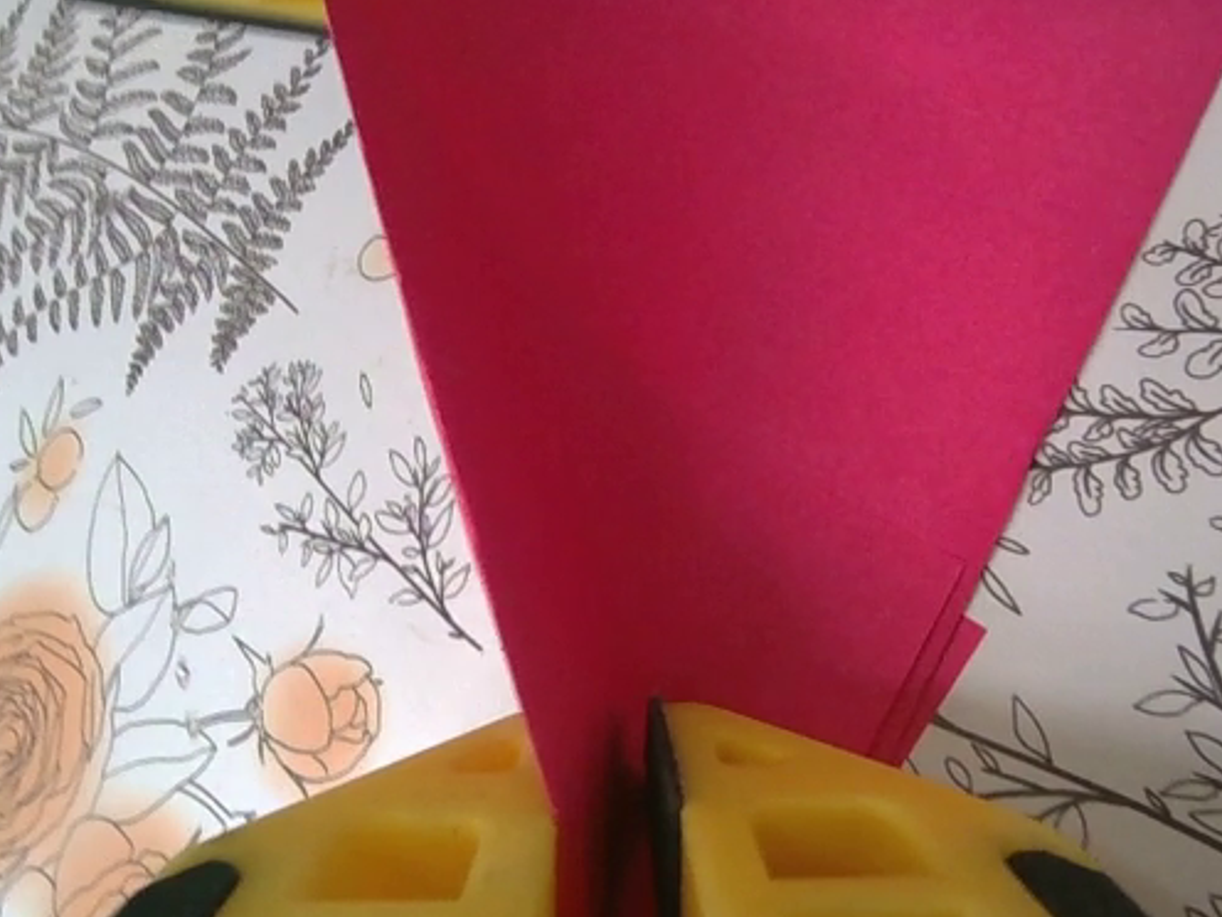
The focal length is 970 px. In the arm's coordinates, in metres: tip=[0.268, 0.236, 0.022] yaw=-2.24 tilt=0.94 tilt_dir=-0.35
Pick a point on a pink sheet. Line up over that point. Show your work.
Pink sheet: pixel (772, 168)
Where the gripper would land: (618, 750)
Error right in the image ≈ 0.021 m
Error up in the image ≈ 0.066 m
Image right, in the arm's axes = (cos(yaw), sin(yaw)) = (cos(-2.24), sin(-2.24)) = (-0.620, -0.784)
Image up, in the arm's axes = (-sin(yaw), cos(yaw)) = (0.784, -0.620)
Move = error right * image right + error up * image up = 0.021 * (-0.620, -0.784) + 0.066 * (0.784, -0.620) = (0.039, -0.057) m
Goal = tip + move = (0.268, 0.236) + (0.039, -0.057) = (0.307, 0.179) m
Distance to move = sqrt(0.039^2 + (-0.057)^2) = 0.069 m
Lined up already (within 0.02 m)? 0.069 >= 0.02, so no
